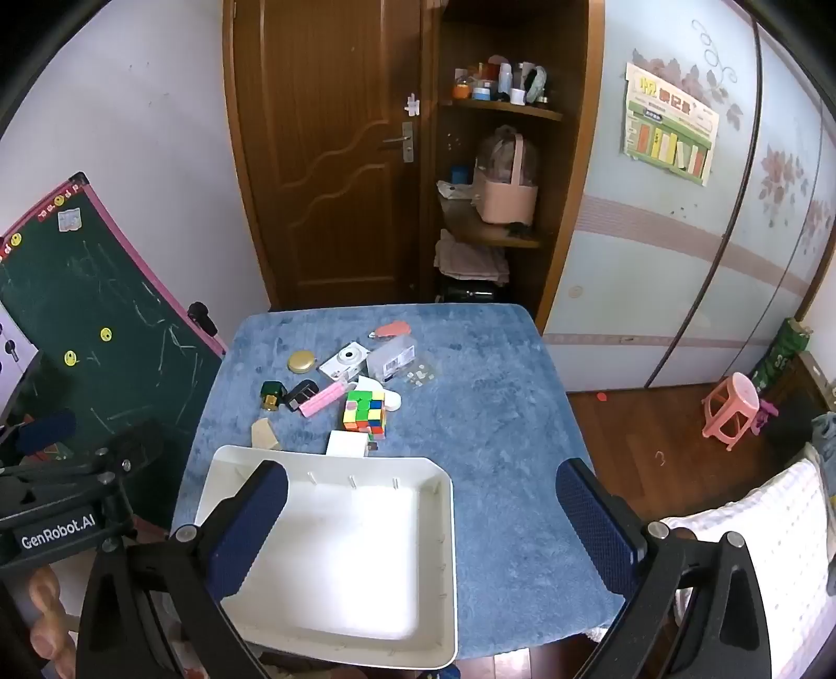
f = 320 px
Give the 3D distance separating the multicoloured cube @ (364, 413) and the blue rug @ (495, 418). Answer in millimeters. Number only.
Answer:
204
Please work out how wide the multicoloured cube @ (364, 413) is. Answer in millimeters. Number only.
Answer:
59
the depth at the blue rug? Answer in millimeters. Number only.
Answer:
498
